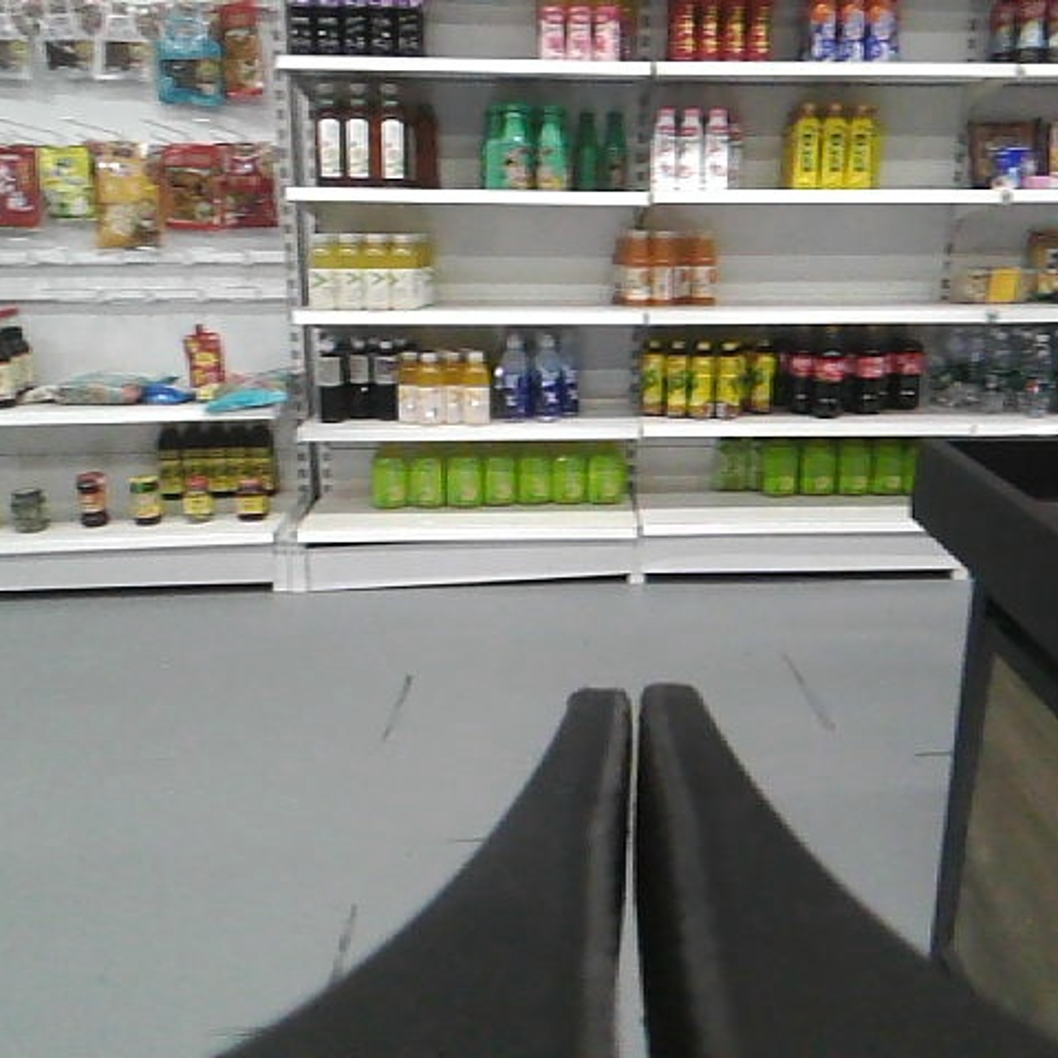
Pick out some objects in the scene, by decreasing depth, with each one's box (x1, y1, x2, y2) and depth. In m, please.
- green bottle: [835, 439, 871, 496], 3.043 m
- green bottle: [800, 439, 838, 496], 3.038 m
- green bottle: [760, 439, 800, 496], 3.033 m
- green bottle: [586, 443, 628, 505], 2.955 m
- green bottle: [551, 447, 589, 505], 2.949 m
- green bottle: [516, 443, 553, 505], 2.939 m
- green bottle: [483, 445, 516, 507], 2.930 m
- green bottle: [445, 450, 483, 509], 2.927 m
- green bottle: [370, 445, 408, 509], 2.911 m
- green bottle: [600, 110, 628, 192], 2.873 m
- red snack bag: [223, 143, 278, 229], 2.845 m
- green bottle: [573, 110, 602, 192], 2.834 m
- small tin can: [130, 476, 163, 527], 2.794 m
- yellow bottle: [844, 106, 877, 190], 2.752 m
- small tin can: [11, 487, 51, 533], 2.750 m
- yellow bottle: [820, 104, 849, 190], 2.735 m
- yellow bottle: [785, 104, 822, 190], 2.731 m

